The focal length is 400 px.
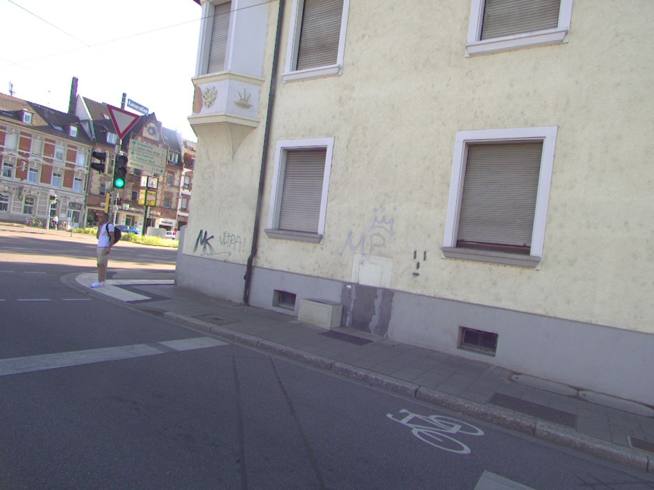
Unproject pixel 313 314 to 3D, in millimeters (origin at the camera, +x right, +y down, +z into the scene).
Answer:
(-244, 1245, 7530)

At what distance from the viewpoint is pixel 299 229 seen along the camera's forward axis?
28.6ft

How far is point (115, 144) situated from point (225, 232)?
58.5 metres

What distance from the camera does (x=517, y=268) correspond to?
20.0 feet

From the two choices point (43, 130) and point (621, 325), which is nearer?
point (621, 325)

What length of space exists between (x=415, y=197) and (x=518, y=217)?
5.71 feet

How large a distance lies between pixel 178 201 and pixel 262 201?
6318cm

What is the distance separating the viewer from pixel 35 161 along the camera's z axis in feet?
168

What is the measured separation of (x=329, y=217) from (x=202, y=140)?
4.47 metres

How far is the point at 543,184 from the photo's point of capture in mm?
5962

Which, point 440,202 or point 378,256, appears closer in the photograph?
point 440,202

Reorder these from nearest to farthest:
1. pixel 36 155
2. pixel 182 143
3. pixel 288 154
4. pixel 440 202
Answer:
pixel 440 202 < pixel 288 154 < pixel 36 155 < pixel 182 143

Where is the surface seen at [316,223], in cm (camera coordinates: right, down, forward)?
(-20, -43, 849)

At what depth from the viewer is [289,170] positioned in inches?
356

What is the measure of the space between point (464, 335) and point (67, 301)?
7.32m

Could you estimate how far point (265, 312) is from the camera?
8.46 m

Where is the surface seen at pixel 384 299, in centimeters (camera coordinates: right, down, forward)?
(104, 95, 721)

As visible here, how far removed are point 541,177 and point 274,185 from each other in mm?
5307

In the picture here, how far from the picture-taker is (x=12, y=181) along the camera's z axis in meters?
49.3

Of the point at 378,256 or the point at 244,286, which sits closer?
the point at 378,256

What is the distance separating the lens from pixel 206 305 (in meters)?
8.67

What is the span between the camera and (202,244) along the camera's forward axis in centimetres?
1017

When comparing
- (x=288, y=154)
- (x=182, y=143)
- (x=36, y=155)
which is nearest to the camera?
(x=288, y=154)
